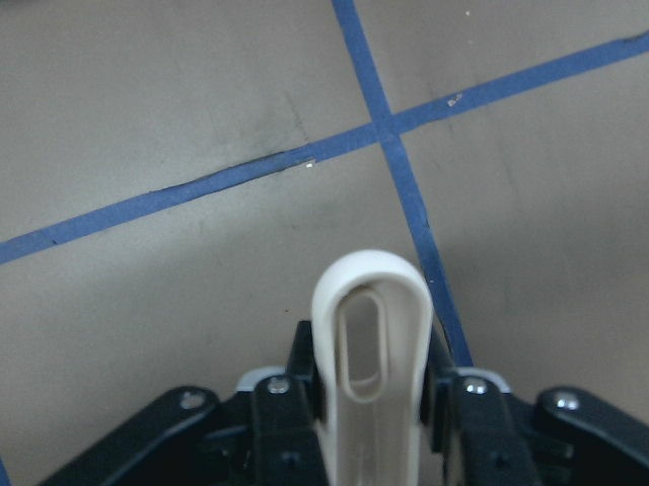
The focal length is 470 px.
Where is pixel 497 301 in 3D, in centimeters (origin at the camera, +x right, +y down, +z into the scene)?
(8.0, 2.8, 22.4)

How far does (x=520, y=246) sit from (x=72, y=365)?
0.222m

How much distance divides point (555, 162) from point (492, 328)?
0.085m

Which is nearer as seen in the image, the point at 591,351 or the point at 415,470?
the point at 415,470

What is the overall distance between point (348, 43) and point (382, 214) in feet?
0.271

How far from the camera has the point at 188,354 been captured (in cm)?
22.5

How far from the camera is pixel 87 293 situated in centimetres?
22.4

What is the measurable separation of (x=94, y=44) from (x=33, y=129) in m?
0.050

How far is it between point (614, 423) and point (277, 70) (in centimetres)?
19.3

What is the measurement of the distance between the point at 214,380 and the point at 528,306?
0.507 feet

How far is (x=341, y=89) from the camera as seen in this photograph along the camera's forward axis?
8.78 inches

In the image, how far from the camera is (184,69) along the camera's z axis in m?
0.223

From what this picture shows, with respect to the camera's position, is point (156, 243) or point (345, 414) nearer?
point (345, 414)

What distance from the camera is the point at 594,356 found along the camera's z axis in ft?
0.739

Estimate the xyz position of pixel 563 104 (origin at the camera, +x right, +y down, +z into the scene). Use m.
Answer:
(0.111, -0.065, 0.222)

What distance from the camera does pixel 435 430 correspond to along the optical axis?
12.2cm

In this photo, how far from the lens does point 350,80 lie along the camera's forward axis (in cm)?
22.3

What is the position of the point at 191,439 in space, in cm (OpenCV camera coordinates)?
(-2.9, 4.2, 9.8)

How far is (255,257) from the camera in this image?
8.83 inches

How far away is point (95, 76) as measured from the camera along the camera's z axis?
0.731 feet
